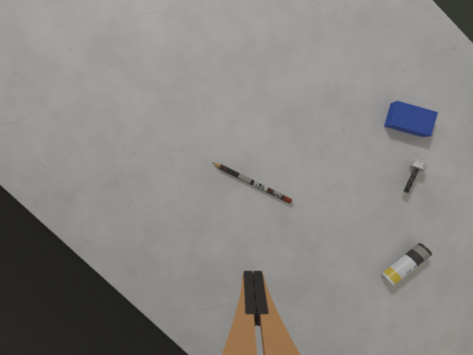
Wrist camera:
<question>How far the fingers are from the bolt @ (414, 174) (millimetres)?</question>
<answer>321</answer>
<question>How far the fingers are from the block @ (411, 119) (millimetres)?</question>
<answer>332</answer>
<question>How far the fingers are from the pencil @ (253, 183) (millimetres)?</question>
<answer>215</answer>
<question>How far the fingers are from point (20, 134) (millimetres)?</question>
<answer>384</answer>
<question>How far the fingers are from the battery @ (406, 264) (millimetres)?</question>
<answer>311</answer>
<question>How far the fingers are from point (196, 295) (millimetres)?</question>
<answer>254</answer>
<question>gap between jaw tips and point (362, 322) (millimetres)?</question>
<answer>324</answer>
